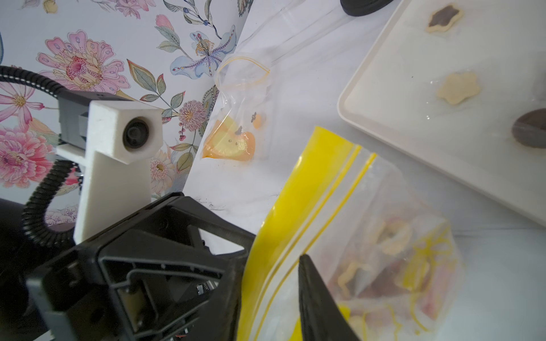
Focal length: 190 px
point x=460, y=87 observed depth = 196 mm.
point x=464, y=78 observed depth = 195 mm.
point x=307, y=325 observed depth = 75 mm.
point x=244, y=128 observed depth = 426 mm.
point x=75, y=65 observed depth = 414 mm.
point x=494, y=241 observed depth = 161 mm.
